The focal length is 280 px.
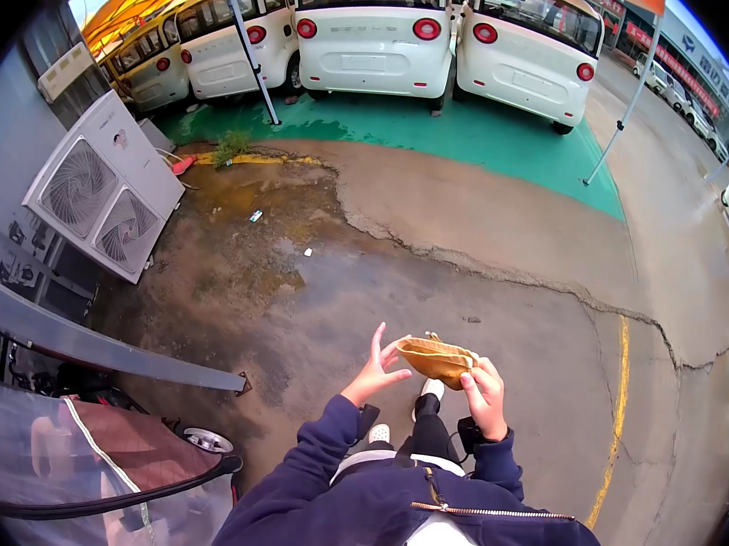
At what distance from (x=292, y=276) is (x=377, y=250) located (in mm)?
522

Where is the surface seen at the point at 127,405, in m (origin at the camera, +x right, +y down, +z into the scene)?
(-1.361, 0.724, 1.033)

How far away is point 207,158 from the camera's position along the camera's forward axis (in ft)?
6.94

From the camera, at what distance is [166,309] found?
1.57 meters

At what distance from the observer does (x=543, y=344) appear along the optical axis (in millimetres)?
1333

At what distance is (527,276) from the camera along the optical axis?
1514 mm

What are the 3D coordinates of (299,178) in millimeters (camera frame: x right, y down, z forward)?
(-475, -704, 1944)

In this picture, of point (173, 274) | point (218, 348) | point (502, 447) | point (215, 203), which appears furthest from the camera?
point (215, 203)

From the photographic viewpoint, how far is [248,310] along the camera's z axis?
1.54 metres

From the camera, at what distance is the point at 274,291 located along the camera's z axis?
159.9 cm

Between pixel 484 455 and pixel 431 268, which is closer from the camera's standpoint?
pixel 484 455

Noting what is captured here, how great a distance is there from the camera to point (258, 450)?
1.16 meters

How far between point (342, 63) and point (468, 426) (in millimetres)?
2240

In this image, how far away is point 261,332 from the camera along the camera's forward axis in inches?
58.48

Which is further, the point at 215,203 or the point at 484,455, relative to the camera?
the point at 215,203

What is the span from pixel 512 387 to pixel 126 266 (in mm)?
2667

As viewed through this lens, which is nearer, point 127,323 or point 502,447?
point 502,447

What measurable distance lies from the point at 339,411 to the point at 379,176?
1.70 meters

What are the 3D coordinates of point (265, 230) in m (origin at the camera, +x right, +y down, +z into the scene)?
(-0.648, -0.285, 1.760)

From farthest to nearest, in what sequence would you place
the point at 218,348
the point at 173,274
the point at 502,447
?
1. the point at 173,274
2. the point at 218,348
3. the point at 502,447

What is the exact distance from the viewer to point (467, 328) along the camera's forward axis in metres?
1.41

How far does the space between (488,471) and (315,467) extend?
0.910 feet

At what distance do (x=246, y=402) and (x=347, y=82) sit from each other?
7.551ft
